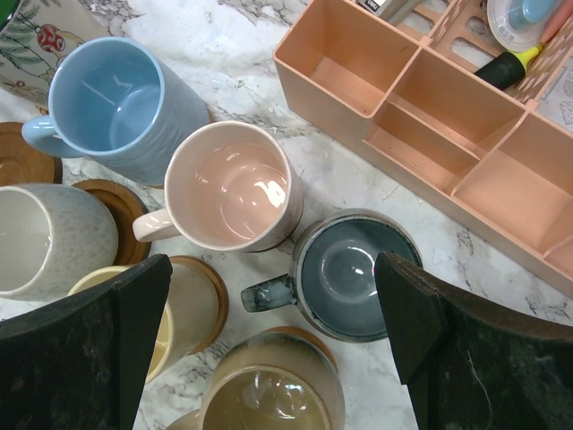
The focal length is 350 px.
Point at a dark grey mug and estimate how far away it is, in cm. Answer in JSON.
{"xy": [333, 266], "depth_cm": 29.5}
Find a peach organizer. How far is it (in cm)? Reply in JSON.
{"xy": [520, 188], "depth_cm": 27.7}
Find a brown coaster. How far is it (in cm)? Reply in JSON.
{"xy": [24, 165], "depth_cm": 34.9}
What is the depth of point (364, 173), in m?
0.318
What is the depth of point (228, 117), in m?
0.338
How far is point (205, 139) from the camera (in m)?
0.246
